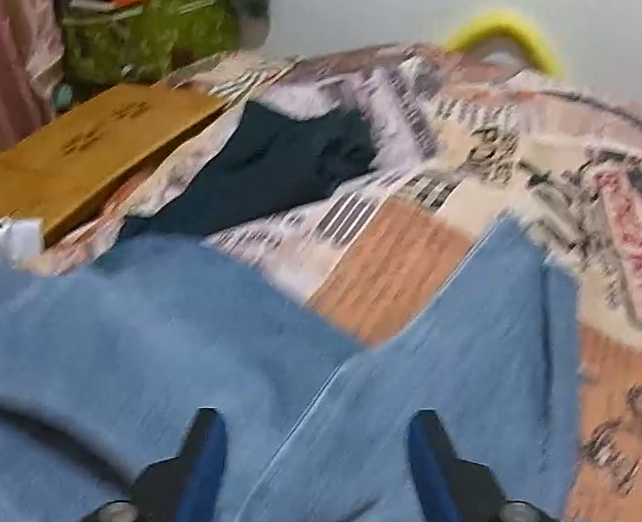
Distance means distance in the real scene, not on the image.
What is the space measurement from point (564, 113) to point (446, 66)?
21.5 centimetres

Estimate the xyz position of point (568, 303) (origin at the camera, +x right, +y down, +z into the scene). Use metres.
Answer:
(0.190, 0.029, 0.333)

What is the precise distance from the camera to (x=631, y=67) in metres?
1.16

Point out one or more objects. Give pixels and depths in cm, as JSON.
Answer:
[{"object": "pants", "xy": [189, 352], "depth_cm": 26.5}]

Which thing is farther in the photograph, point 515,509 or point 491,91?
point 491,91

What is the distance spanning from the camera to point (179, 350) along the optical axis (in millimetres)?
265

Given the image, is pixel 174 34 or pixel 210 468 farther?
pixel 174 34

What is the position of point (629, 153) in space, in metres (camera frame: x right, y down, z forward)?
(0.422, -0.158, 0.551)

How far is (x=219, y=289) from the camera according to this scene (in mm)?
318

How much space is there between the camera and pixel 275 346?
11.10 inches

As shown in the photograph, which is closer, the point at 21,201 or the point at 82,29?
the point at 21,201

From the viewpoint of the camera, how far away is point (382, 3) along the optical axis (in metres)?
1.46

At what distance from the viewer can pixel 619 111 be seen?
2.057 feet

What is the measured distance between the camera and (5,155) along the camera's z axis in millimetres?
773

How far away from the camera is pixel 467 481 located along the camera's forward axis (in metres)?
0.08

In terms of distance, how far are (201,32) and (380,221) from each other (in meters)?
1.49

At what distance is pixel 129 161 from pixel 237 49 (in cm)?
128.4

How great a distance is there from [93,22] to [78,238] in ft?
4.15
